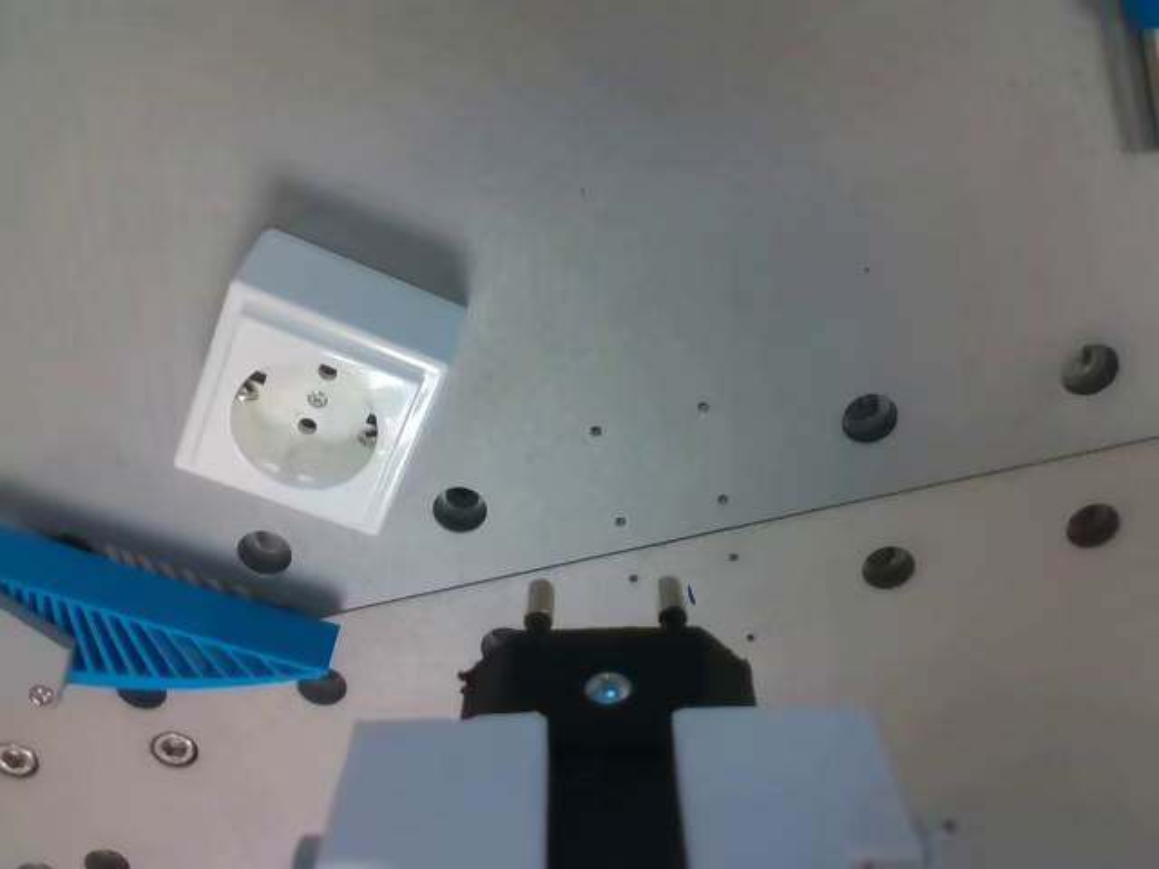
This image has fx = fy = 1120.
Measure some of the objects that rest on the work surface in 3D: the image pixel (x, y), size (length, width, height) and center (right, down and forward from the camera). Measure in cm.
- white power socket: [323, 372], [5.9, 5.9, 5.0], [-7.3, -1.7, 32.3] cm

